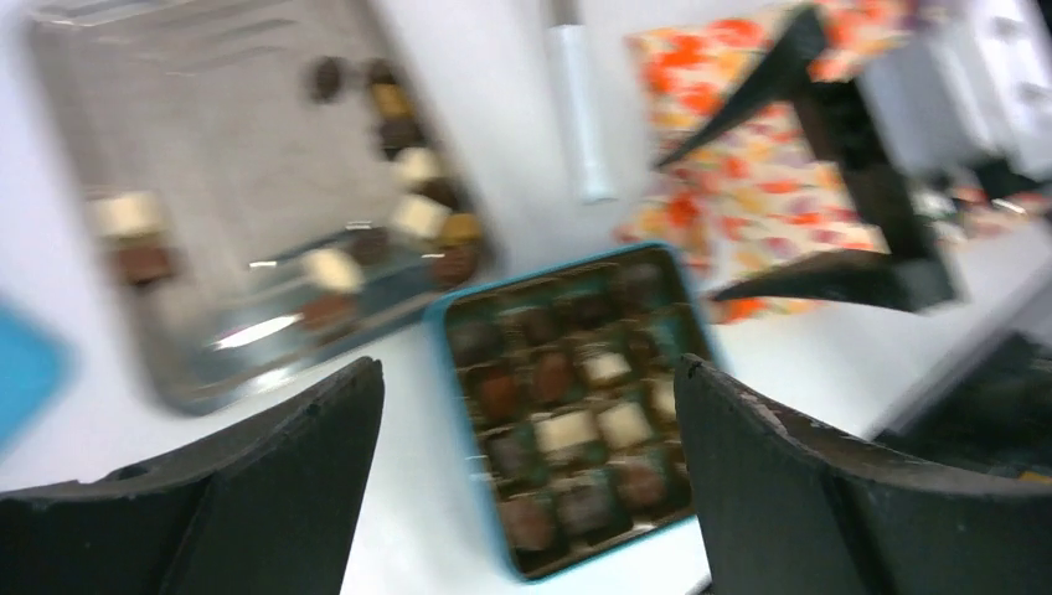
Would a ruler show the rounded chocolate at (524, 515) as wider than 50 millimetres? Nope.
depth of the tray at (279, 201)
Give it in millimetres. 401 millimetres.
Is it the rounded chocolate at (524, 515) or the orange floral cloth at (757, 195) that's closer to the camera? The rounded chocolate.
